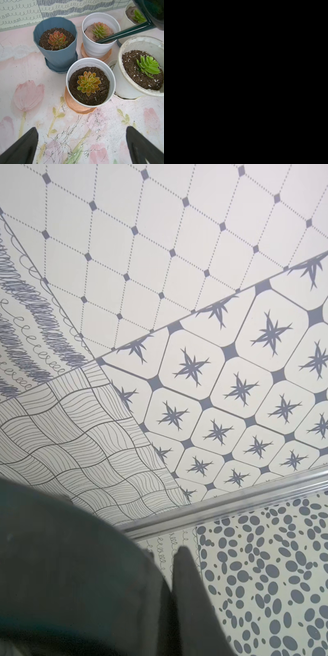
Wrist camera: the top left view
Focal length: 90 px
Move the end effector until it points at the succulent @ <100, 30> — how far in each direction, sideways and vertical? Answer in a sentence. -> The offset is 6.2 cm right and 8.7 cm up.
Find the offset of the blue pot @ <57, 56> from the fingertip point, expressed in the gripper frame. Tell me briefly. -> 7.4 cm left, 2.0 cm up and 22.0 cm forward.
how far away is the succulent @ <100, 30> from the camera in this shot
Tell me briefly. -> Maybe 30.6 cm.
